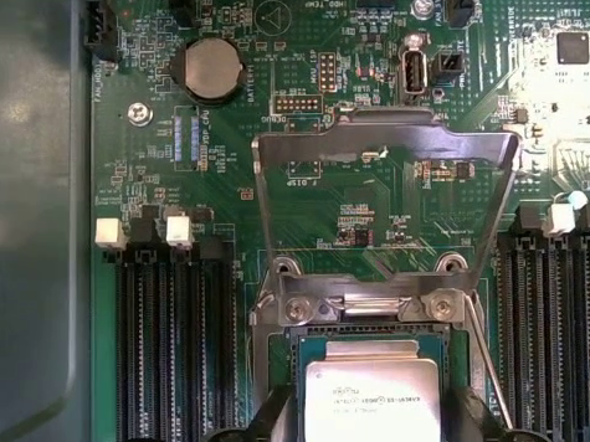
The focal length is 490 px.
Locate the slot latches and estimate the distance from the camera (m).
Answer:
[108,232], 0.146 m

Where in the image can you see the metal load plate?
(485,148)

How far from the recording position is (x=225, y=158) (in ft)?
0.545

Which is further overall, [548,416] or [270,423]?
[548,416]

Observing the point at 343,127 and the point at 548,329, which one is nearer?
the point at 343,127

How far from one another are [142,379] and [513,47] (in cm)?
16.6

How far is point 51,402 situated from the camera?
0.145m

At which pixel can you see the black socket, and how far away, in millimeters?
(292, 365), 155 millimeters

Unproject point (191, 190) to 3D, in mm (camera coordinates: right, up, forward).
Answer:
(-34, 10, 166)

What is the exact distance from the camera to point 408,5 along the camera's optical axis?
16.7 centimetres

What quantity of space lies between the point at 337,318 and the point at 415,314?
2.5 centimetres

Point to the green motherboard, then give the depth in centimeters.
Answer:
(311, 31), 16.8 centimeters

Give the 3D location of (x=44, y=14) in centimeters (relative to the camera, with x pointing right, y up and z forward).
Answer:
(-7.2, 5.9, 14.9)

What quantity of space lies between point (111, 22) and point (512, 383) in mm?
177

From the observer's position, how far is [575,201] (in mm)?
150

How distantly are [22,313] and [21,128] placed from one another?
4.9 cm

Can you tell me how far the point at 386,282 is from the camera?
0.510 ft

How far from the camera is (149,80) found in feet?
0.557

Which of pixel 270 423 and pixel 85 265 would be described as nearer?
pixel 270 423

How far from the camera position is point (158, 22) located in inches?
6.74

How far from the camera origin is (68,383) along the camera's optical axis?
0.154 meters
